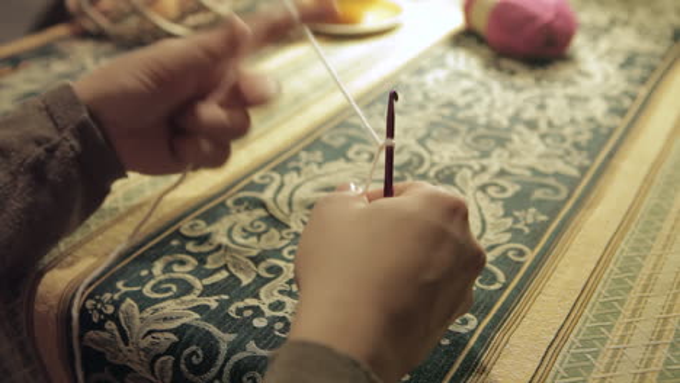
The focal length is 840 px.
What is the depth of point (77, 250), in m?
0.675
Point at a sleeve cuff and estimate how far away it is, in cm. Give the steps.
Pixel: (83, 135)
Opposite edges: (54, 89), (112, 182)
Apparent size = sqrt((112 - 54)**2 + (182 - 89)**2) = 110 px
Physical size ~ 8.5 cm
Distance = focal length * physical size / apparent size = 840 * 8.5 / 110 = 64.9 cm
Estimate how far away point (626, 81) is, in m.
0.930
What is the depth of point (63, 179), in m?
0.642
